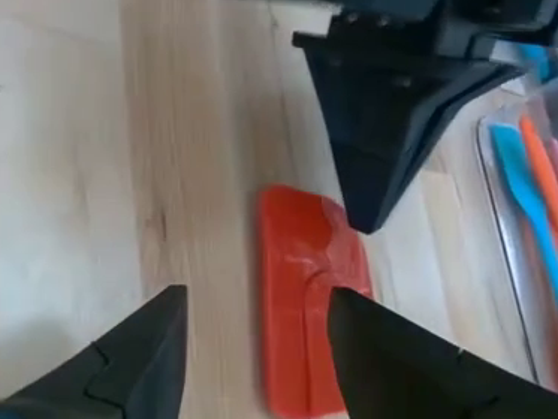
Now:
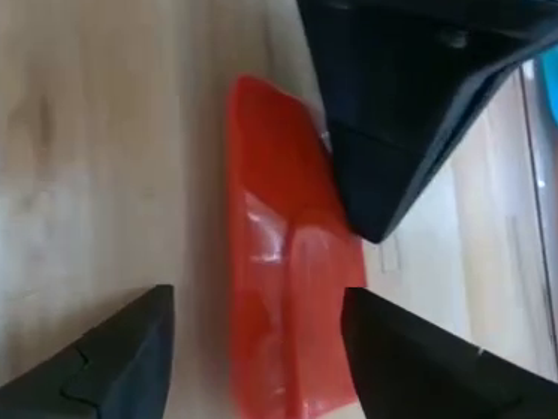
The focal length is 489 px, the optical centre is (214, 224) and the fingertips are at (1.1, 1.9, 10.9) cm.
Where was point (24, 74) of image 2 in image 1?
[151, 196]
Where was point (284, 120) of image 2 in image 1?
[308, 209]
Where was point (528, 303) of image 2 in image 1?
[509, 347]
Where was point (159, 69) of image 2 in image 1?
[225, 183]
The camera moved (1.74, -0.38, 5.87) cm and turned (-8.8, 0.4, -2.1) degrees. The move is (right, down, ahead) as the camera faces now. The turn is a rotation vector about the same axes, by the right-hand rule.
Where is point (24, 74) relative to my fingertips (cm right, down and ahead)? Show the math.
In image 1: (151, 196)
Lens distortion: small
Without the rotation = (151, 196) rotated by (8.8, -0.4, 2.1) degrees = (149, 117)
Shift in x = 149 - 24 = 125 px
Pixels from centre = 149 - 214 = -65 px
Depth = (focal length * move right - pixels from centre * move ahead) / shift = (489 * 1.74 - (-65) * 5.87) / 125 = (850.86 - (-381.55)) / 125 = 1232.41 / 125 = 9.9 cm
Right of the camera = (x - centre x) * depth / focal length = (24 - 214) * 9.9 / 489 = -3.8 cm
Down from the camera = (y - centre y) * depth / focal length = (74 - 224) * 9.9 / 489 = -3.0 cm
Offset = (right, down, depth) - fingertips = (-3.8, -3.0, 9.9) - (1.1, 1.9, 10.9) = (-4.9, -4.9, -1.0) cm
Would closing now pinch that exact spot? no
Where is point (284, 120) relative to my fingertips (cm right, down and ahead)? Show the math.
In image 1: (308, 209)
Lens distortion: small
Without the rotation = (308, 209) rotated by (8.8, -0.4, 2.1) degrees = (308, 136)
Shift in x = 308 - 284 = 24 px
Pixels from centre = 308 - 214 = 94 px
Depth = (focal length * move right - pixels from centre * move ahead) / shift = (489 * 1.74 - 94 * 5.87) / 24 = (850.86 - 551.78) / 24 = 299.08 / 24 = 12.5 cm
Right of the camera = (x - centre x) * depth / focal length = (284 - 214) * 12.5 / 489 = 1.8 cm
Down from the camera = (y - centre y) * depth / focal length = (120 - 224) * 12.5 / 489 = -2.7 cm
Offset = (right, down, depth) - fingertips = (1.8, -2.7, 12.5) - (1.1, 1.9, 10.9) = (0.7, -4.6, 1.6) cm
Would closing now pinch that exact spot? no
